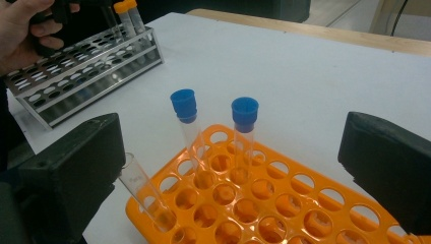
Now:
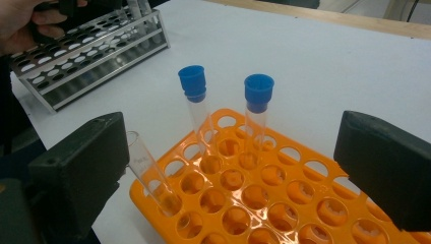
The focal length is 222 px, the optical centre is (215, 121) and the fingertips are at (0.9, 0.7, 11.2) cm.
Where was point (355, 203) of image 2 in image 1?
[339, 215]
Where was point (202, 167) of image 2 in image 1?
[196, 182]
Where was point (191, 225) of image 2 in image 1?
[185, 239]
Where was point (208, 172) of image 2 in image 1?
[201, 187]
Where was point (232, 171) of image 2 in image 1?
[224, 185]
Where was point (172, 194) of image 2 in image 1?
[167, 210]
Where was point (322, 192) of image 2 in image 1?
[308, 205]
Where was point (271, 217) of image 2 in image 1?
[262, 229]
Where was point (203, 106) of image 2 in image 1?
[195, 126]
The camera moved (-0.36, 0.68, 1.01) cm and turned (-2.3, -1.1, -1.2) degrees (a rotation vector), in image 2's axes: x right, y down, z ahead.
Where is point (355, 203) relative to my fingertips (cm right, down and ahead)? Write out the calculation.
Match in image 1: (339, 215)
Lens distortion: small
With the camera's turn undone = (339, 215) rotated by (2.3, 1.1, 1.2) degrees = (341, 208)
Disparity in x = 341 - 355 = -14 px
Pixels from centre = 341 - 215 = 126 px
Depth = (focal length × move right - pixels from centre × move ahead) / disparity = (222 × (-0.36) - 126 × 1.01) / (-14) = (-79.92 - 127.26) / (-14) = -207.18 / (-14) = 14.8 cm
Right of the camera ≈ 9.5 cm
Down from the camera ≈ 5.5 cm
Offset = (right, down, depth) - fingertips = (9.5, 5.5, 14.8) - (0.9, 0.7, 11.2) = (8.6, 4.8, 3.6) cm
Between the fingers? no
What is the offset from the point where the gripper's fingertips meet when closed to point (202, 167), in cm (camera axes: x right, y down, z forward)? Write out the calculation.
Match in image 1: (196, 182)
Lens distortion: small
With the camera's turn undone = (196, 182) rotated by (2.3, 1.1, 1.2) degrees = (199, 172)
Disparity in y = 172 - 167 = 5 px, too small to triangulate
Estimated depth ≈ 18.5 cm
Right of the camera = (x - centre x) × depth / focal length = (202 - 215) × 18.5 / 222 = -1.1 cm
Down from the camera = (y - centre y) × depth / focal length = (167 - 121) × 18.5 / 222 = 3.8 cm
Offset = (right, down, depth) - fingertips = (-1.1, 3.8, 18.5) - (0.9, 0.7, 11.2) = (-2.0, 3.1, 7.3) cm
Between the fingers? no
